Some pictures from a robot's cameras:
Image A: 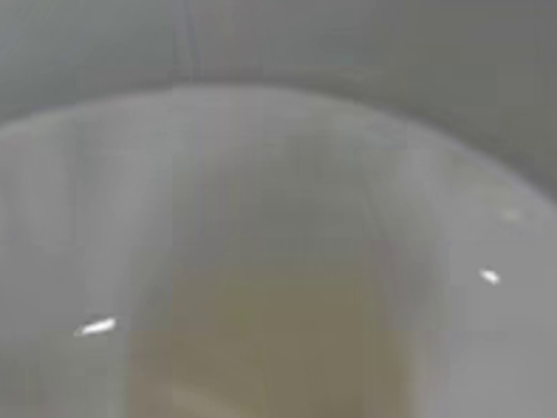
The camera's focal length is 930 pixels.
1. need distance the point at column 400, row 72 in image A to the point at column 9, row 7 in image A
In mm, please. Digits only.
114
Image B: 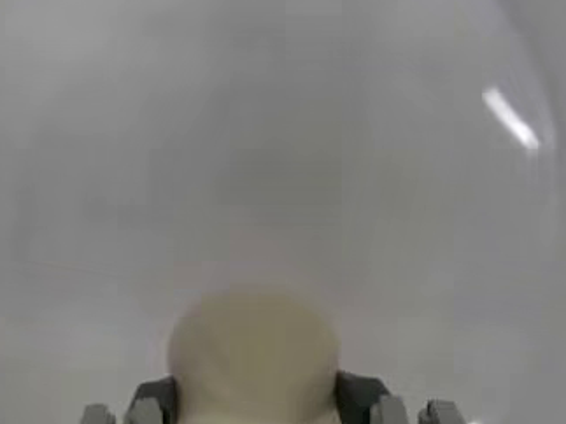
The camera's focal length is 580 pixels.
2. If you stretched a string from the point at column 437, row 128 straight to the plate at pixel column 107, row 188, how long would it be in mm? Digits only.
165
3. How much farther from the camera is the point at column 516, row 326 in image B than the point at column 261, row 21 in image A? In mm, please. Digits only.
53
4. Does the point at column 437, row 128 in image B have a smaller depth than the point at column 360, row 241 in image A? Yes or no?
no
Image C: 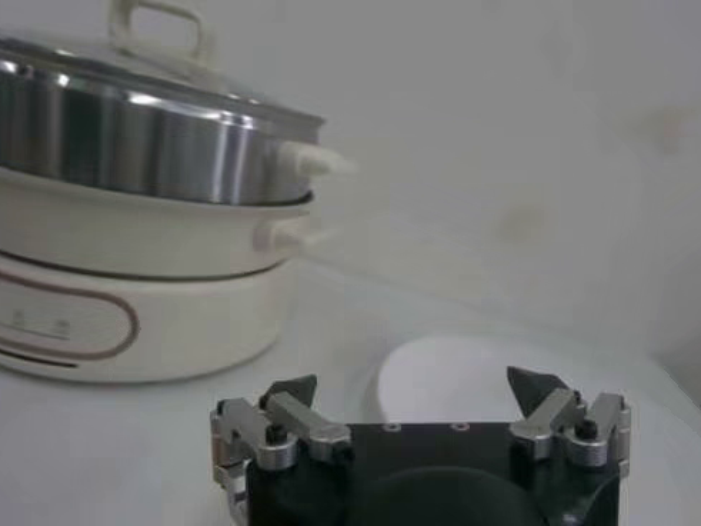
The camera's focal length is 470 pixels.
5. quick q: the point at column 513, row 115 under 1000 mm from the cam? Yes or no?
yes
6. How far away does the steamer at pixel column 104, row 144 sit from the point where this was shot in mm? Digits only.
298
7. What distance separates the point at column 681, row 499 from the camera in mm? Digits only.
342
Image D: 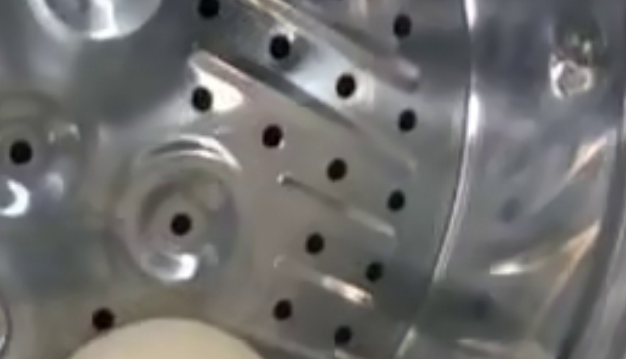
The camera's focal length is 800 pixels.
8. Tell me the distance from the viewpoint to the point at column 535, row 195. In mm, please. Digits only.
246
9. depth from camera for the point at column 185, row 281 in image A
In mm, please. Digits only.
250
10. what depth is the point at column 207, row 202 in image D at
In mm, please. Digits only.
234
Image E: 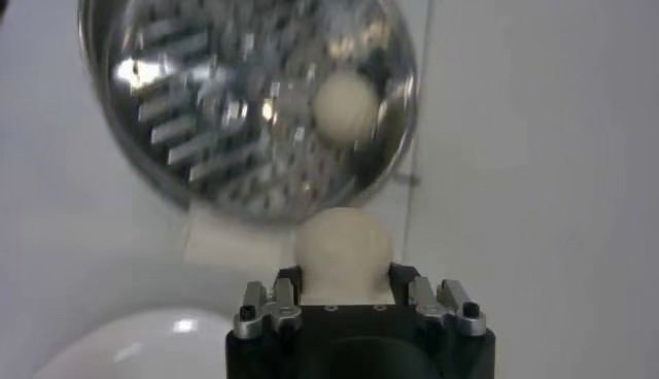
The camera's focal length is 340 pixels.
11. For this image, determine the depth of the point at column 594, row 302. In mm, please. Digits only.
756
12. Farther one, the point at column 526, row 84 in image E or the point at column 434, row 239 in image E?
point at column 526, row 84 in image E
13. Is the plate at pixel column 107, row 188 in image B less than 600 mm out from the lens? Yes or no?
yes
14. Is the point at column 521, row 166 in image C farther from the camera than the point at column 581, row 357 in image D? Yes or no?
yes
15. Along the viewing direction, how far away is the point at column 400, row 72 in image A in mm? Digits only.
280
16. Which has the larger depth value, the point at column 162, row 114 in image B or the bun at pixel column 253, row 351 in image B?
point at column 162, row 114 in image B
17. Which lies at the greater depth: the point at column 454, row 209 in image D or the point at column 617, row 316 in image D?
point at column 454, row 209 in image D
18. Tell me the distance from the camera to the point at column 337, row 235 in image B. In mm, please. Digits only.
293
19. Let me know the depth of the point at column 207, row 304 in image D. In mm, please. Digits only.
238
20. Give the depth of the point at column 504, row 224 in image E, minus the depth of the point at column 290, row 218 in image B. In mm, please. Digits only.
395
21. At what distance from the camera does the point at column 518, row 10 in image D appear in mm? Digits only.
249
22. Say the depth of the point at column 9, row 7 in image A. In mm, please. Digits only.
248
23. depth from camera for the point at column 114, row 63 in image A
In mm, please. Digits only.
256
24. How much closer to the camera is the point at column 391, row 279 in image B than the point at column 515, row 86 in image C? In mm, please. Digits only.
338
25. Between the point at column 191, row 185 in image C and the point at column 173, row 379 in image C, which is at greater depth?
point at column 173, row 379 in image C
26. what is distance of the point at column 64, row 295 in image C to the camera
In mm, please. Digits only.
327
